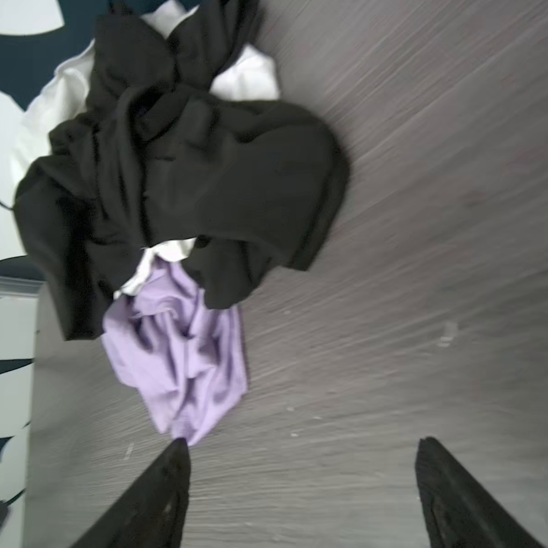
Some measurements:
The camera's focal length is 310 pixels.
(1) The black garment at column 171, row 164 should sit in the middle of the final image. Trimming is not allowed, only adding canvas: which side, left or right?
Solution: Left.
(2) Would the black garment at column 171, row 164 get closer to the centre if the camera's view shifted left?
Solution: Yes.
